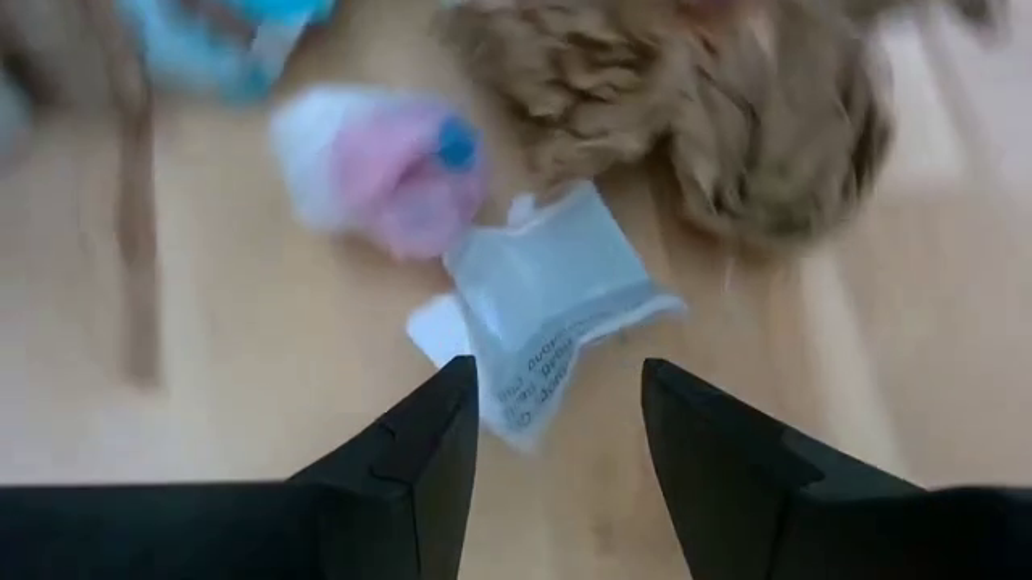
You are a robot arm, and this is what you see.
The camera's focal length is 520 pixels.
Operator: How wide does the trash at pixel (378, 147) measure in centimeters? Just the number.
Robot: 4.8
